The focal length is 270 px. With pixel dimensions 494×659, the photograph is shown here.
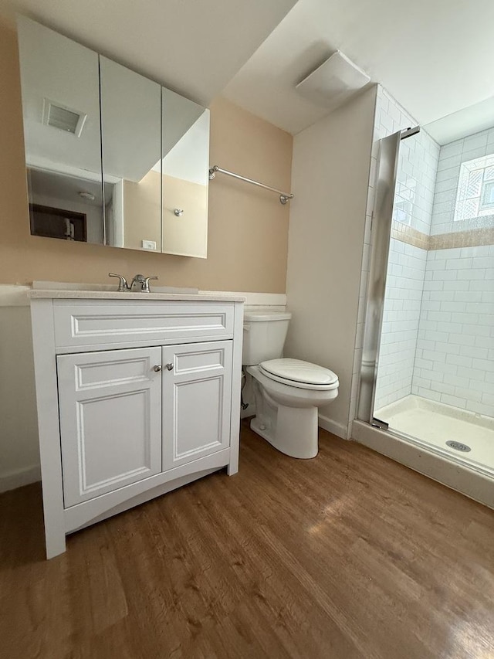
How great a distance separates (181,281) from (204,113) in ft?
3.03

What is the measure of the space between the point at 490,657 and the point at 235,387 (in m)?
1.06

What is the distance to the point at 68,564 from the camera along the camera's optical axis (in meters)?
0.87

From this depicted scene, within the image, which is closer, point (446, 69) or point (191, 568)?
point (191, 568)

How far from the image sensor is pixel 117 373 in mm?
938

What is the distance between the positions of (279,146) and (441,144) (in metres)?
1.28

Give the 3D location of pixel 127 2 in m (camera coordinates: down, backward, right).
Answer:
(-1.08, -0.88, -0.40)

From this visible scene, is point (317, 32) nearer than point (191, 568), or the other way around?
point (191, 568)

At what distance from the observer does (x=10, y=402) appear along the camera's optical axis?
1.16 m

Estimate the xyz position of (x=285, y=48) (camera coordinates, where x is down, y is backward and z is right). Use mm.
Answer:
(-1348, -1277, 183)

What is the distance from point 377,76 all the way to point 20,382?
2.34 meters

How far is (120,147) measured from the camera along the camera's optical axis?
1.24m

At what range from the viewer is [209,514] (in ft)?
3.56

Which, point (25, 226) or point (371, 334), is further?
point (371, 334)

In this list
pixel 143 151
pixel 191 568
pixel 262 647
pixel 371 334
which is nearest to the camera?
pixel 262 647

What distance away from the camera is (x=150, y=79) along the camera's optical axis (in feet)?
4.05

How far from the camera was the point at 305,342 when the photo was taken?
1954 mm

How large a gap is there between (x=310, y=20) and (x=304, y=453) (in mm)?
2047

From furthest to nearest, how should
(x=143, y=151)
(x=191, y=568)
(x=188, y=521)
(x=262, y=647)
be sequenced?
(x=143, y=151), (x=188, y=521), (x=191, y=568), (x=262, y=647)

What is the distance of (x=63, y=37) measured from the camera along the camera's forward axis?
40.8 inches

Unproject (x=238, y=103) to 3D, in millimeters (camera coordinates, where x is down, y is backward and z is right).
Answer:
(-1422, -1674, -56)

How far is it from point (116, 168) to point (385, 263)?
153 centimetres

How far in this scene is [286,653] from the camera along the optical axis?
0.67 meters
